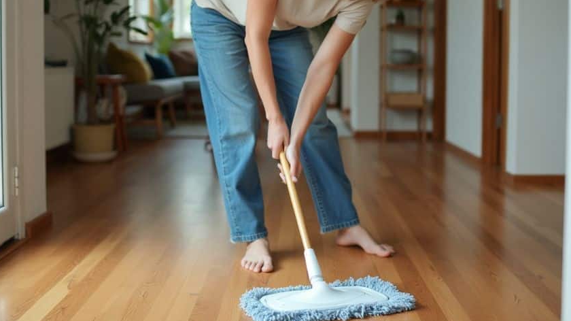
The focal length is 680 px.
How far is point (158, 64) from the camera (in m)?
6.141
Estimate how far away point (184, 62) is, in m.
6.789
